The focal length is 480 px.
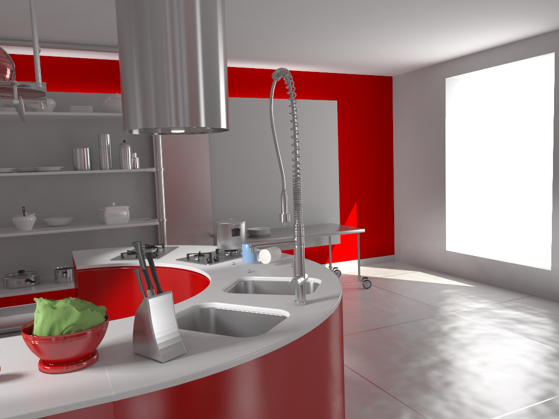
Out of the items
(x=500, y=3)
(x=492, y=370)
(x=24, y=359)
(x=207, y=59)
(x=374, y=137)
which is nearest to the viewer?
(x=24, y=359)

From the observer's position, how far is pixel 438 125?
236 inches

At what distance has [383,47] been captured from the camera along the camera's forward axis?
5020 millimetres

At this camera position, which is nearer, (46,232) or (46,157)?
(46,232)

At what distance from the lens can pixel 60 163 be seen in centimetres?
473

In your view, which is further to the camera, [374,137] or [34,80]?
[374,137]

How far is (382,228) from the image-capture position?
22.4 ft

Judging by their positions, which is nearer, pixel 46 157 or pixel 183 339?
pixel 183 339

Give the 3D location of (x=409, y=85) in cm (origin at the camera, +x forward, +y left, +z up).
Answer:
(642, -173, 165)

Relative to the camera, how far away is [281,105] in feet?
18.7

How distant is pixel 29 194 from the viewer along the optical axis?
4634mm

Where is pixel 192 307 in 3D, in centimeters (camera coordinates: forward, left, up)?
(190, 34, -39)

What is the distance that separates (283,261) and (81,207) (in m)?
2.92

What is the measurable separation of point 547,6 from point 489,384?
9.62 ft

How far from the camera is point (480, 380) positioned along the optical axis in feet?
10.2

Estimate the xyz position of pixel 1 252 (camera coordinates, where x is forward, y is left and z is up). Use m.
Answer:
(4.57, 2.62, -0.40)

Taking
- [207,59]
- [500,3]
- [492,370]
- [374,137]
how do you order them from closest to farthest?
[207,59] < [492,370] < [500,3] < [374,137]

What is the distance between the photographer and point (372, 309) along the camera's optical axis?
470 centimetres

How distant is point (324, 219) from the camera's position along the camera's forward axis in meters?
6.06

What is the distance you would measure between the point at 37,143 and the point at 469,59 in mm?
4681

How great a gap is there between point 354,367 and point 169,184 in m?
2.80

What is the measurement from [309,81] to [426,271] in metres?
2.86

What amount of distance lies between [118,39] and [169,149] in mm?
2341
